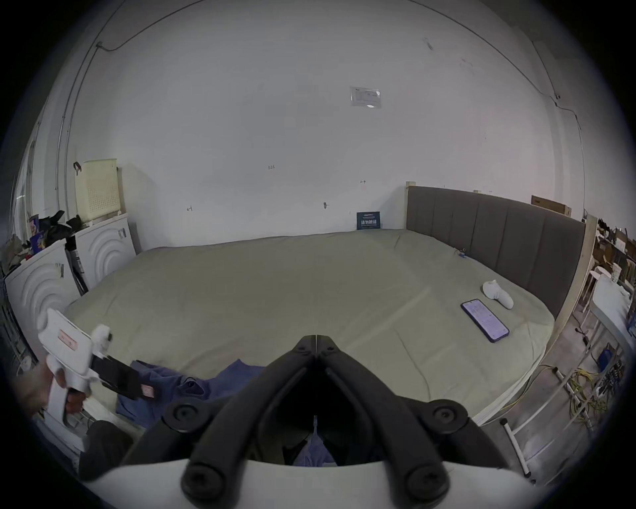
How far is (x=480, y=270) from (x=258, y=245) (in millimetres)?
1100

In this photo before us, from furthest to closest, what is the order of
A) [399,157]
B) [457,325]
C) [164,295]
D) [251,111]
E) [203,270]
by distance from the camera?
[399,157], [251,111], [203,270], [164,295], [457,325]

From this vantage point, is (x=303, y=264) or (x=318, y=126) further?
(x=318, y=126)

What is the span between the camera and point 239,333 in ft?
1.322

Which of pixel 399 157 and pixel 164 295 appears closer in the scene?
pixel 164 295

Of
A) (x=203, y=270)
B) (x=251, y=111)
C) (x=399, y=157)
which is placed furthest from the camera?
(x=399, y=157)

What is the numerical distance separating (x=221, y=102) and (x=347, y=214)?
1.213 meters

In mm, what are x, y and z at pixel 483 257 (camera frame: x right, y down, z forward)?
(666, 12, 565)

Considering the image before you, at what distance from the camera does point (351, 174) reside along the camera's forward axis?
46.49 inches

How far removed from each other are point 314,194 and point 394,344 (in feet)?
3.457

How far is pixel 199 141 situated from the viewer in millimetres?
983

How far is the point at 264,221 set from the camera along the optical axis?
1.226 m

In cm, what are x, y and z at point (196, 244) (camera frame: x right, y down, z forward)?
(-91.3, -7.9, 122.2)

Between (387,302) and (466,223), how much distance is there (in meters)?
0.564

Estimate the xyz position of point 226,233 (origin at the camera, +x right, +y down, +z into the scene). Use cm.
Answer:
(-64.9, -15.2, 122.2)

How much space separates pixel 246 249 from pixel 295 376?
103.2 centimetres

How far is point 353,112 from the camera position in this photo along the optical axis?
40.36 inches

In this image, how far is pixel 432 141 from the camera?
1.116 meters

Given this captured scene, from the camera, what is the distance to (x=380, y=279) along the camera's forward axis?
2.009 ft

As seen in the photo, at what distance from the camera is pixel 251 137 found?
102.8 cm

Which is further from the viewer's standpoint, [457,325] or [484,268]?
[484,268]

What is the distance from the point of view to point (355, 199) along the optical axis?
4.074 ft

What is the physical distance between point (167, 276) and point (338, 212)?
1087 millimetres
